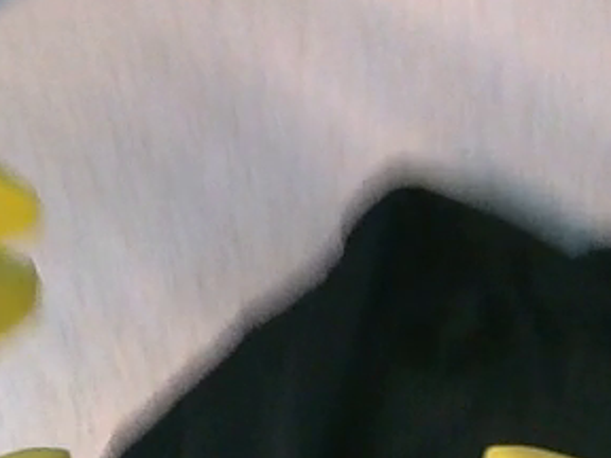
<question>Looking at this photo, what's the depth of the t-shirt at column 495, row 384?</question>
<answer>Roughly 0.284 m from the viewpoint.</answer>
<question>Kindly provide the distance between point column 71, row 164 and the t-shirt at column 495, row 384.</question>
<answer>Straight line: 0.301 m.</answer>
<question>Would you say point column 45, row 410 lies more than 0.2 m from where the camera is?</question>
<answer>Yes</answer>
<question>Using depth, how far is point column 395, row 399 from point column 177, row 384?</question>
<answer>Roughly 0.147 m in a straight line.</answer>
<question>Which is further into the scene, point column 177, row 384 or point column 395, row 399?</question>
<answer>Point column 177, row 384 is the more distant one.</answer>
